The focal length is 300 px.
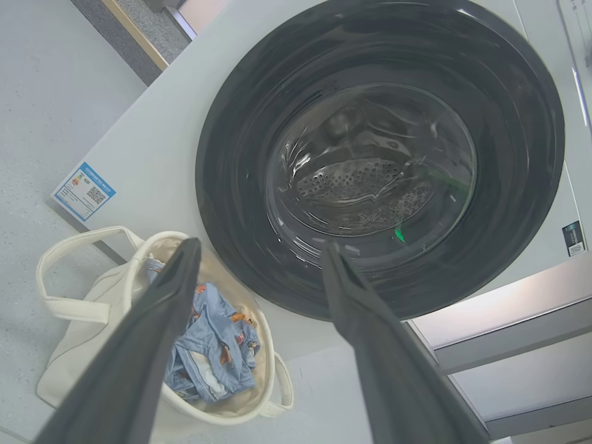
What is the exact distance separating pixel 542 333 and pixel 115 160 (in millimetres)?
2137

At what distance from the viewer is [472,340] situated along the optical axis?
74.33 inches

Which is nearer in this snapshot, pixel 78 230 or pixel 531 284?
pixel 78 230

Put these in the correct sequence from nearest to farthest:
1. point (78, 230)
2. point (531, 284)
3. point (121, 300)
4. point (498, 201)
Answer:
point (121, 300)
point (498, 201)
point (78, 230)
point (531, 284)

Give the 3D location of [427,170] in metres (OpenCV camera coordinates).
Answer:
(0.189, -0.075, 0.457)

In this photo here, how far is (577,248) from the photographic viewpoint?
1.628 ft

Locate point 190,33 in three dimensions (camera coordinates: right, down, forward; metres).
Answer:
(-0.369, -0.659, 1.006)

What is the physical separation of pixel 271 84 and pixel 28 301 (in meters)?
0.473

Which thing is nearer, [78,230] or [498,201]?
[498,201]

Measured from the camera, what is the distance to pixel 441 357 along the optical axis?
6.433 ft

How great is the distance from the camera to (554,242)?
1.614 ft

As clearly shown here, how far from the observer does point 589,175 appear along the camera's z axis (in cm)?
43.1

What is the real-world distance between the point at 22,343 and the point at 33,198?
0.825ft

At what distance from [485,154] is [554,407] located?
7.533 feet

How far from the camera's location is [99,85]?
78.3 centimetres

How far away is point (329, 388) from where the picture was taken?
1051mm

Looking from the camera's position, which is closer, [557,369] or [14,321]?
[14,321]

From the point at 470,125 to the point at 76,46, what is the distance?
3.284 ft

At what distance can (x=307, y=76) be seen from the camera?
1.197ft

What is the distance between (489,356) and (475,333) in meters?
0.133

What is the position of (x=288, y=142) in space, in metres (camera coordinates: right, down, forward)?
(-0.012, -0.116, 0.439)

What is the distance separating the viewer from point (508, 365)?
177.2cm

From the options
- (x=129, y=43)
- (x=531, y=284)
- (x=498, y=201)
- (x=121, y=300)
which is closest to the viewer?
(x=121, y=300)
